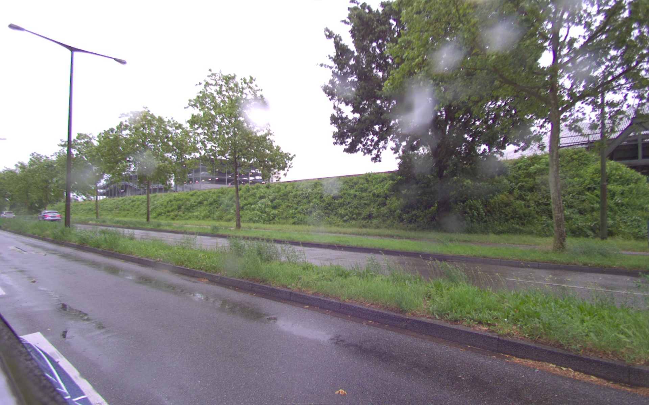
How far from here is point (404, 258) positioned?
12.4m

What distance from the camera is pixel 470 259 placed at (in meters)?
11.2

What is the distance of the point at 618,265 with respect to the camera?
9.10 meters

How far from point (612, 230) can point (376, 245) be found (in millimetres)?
13783

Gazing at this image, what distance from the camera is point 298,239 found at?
55.8 ft

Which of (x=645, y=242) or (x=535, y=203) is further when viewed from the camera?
(x=535, y=203)

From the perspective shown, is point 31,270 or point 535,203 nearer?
point 31,270

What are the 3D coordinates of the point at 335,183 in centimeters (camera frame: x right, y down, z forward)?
(182, -210, 3945)

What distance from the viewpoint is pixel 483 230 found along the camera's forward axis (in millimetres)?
22395

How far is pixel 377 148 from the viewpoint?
25.6 meters

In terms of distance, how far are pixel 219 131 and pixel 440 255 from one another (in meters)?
15.6

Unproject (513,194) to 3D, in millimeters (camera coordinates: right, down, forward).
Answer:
(14393, -520, 25038)

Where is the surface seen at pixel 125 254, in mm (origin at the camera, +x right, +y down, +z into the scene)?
(-5736, 1525, 9977)

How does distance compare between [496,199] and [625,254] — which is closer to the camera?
[625,254]

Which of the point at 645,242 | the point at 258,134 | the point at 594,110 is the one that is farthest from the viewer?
the point at 258,134

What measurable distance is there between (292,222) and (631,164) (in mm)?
27589

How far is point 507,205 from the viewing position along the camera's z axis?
2384 centimetres

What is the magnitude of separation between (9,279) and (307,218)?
27530mm

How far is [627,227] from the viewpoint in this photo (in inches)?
696

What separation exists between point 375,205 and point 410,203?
551 centimetres

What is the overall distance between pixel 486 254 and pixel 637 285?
12.0 ft

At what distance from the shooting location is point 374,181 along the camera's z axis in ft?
119

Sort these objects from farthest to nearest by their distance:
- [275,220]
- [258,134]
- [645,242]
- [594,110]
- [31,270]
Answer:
[275,220] > [258,134] > [645,242] > [594,110] > [31,270]
